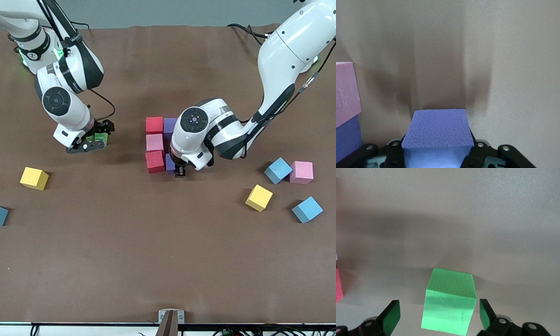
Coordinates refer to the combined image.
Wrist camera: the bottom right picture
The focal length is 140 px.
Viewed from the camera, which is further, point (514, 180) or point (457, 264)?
point (457, 264)

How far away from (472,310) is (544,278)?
13.1 centimetres

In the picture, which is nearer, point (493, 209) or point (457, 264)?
point (493, 209)

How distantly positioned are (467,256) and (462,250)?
12mm

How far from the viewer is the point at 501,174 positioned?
164mm

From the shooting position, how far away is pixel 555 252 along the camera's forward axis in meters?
0.19

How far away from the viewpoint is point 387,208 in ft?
0.60

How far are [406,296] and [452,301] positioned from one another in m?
0.11

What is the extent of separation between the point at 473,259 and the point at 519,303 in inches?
4.39

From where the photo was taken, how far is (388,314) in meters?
0.12

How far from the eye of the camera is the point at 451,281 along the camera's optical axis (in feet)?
0.59

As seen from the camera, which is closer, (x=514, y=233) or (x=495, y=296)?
(x=514, y=233)

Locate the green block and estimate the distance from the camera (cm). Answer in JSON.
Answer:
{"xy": [448, 302], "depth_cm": 15.7}

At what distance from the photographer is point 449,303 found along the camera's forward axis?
0.515ft

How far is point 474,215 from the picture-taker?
182 mm

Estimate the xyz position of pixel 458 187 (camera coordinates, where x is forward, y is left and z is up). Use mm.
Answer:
(171, -12, 83)

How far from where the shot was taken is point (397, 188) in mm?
175

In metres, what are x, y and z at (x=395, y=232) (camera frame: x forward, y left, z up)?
(0.195, 0.078, 0.028)
